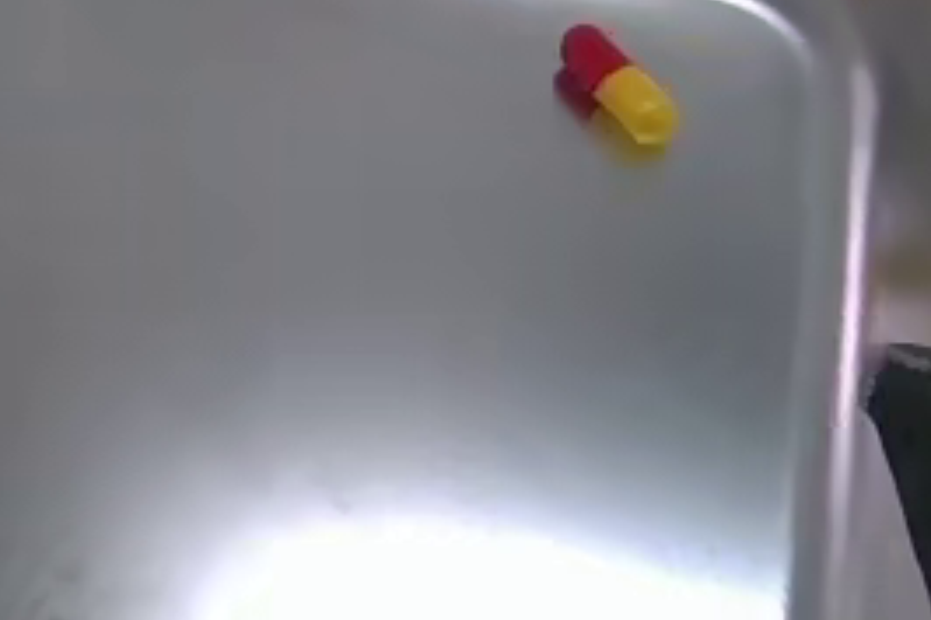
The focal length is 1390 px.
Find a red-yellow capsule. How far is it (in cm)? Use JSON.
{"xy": [617, 85], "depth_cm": 19.7}
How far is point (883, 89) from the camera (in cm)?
19.8
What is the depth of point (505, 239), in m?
0.19
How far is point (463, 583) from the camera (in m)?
0.17
